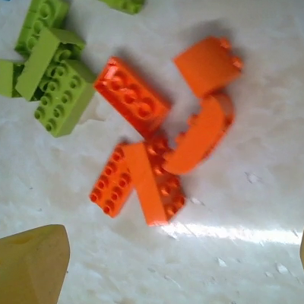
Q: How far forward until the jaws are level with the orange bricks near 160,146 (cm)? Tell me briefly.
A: The orange bricks near 160,146: 13 cm.
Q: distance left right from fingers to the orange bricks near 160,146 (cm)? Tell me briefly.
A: Maybe 2 cm left.
